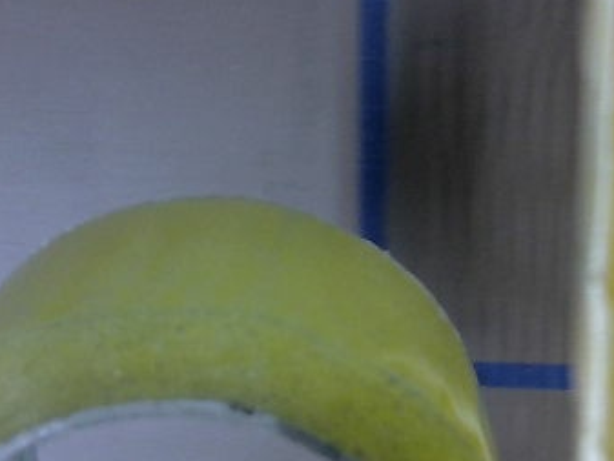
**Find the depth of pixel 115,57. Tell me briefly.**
Pixel 115,57 lies at roughly 29.5 cm from the camera.

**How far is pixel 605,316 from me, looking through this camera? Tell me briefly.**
The camera sees pixel 605,316 at a depth of 22.8 cm.

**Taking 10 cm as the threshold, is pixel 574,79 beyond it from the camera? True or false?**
True

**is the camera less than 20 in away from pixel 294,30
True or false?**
True

